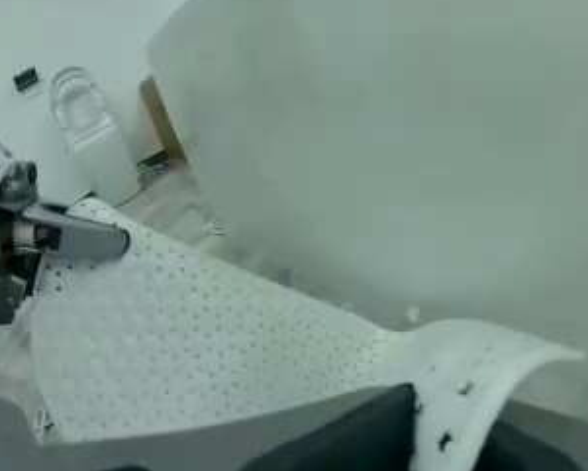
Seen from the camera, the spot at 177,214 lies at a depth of 1385 millimetres.
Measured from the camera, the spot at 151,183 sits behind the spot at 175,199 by 562 millimetres.
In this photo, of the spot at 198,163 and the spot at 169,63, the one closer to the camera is the spot at 169,63.
